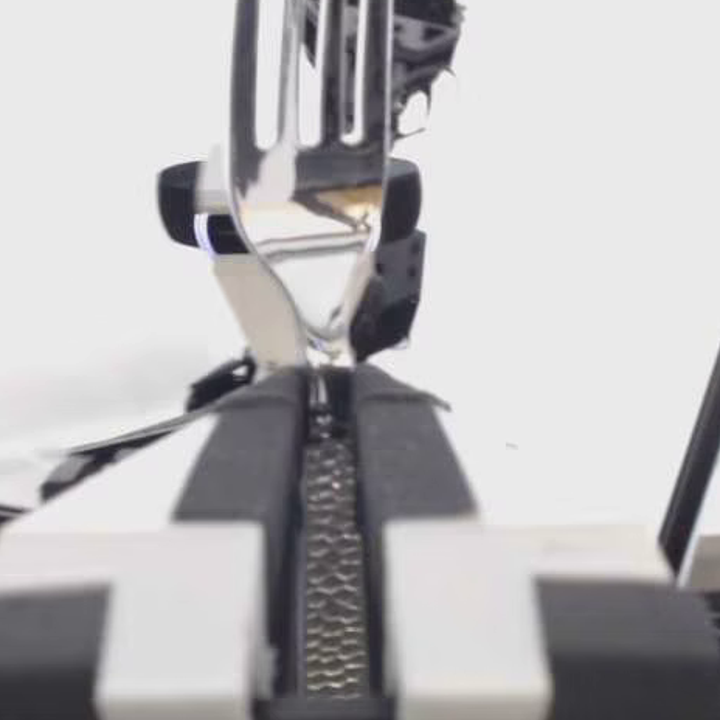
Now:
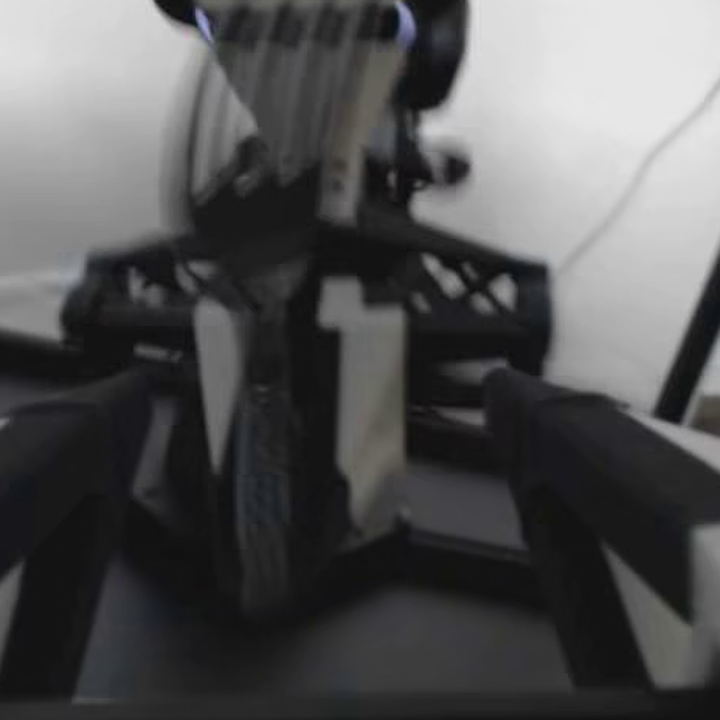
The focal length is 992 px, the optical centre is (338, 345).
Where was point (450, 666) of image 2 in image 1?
out of view
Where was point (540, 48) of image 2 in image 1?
[513, 211]
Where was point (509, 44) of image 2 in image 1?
[482, 208]
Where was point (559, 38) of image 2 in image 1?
[530, 200]
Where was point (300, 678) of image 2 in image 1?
out of view
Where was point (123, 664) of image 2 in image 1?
out of view
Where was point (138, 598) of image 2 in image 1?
out of view
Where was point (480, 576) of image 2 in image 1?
out of view
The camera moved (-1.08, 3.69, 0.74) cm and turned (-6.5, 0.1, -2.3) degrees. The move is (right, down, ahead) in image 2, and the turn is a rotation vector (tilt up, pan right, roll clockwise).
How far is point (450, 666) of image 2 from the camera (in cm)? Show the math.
Match in image 1: out of view, so can't triangulate
Depth by eye ≈ 51.6 cm
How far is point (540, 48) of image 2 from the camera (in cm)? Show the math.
Match in image 1: (513, 211)
Lens distortion: small
Corrected for the turn = (513, 211) rotated by (6.5, -0.1, 2.3) degrees = (523, 102)
Shift in y = 102 - 48 = 54 px
Pixels from centre = 102 - 345 = -243 px
Depth = (focal length × move down - pixels from centre × move ahead) / shift = (992 × 3.69 - (-243) × 0.74) / 54 = (3660.48 - (-179.82)) / 54 = 3840.3 / 54 = 71.1 cm
